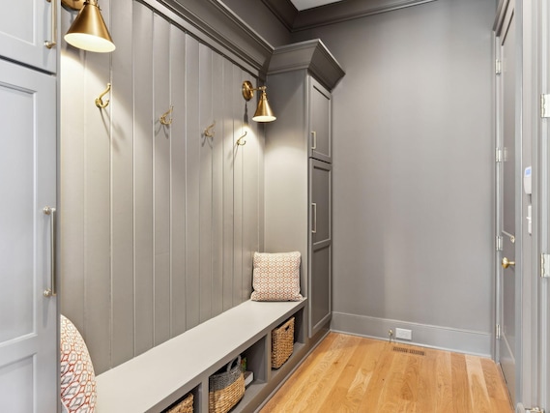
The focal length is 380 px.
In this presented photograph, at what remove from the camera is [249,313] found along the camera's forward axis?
8.21ft

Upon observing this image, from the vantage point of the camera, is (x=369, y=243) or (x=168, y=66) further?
(x=369, y=243)

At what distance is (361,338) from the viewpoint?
3281 millimetres

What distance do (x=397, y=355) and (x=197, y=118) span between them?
230cm

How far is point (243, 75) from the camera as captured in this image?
273 cm

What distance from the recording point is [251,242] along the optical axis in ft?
9.34

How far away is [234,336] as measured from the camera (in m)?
2.09

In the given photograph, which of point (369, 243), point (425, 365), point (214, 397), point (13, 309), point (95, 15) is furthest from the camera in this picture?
point (369, 243)

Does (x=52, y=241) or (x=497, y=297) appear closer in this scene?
(x=52, y=241)

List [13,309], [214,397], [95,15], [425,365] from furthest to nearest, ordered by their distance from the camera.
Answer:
[425,365]
[214,397]
[95,15]
[13,309]

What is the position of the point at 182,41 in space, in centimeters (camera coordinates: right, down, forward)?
(-52, -92, 209)

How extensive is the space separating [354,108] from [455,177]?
1021mm

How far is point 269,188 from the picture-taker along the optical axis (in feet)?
9.87

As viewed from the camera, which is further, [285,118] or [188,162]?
[285,118]

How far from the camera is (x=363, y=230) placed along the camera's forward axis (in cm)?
330

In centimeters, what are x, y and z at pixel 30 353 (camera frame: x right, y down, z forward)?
(-65, 39, 98)

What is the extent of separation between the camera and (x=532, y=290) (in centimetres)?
159

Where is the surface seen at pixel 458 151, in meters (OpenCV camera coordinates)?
(1.45, -0.44, 3.00)

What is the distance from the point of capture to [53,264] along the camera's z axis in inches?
40.9

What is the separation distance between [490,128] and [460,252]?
0.99 metres

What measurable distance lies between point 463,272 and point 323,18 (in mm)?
2473

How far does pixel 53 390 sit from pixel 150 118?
49.6 inches

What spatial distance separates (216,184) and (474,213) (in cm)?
202
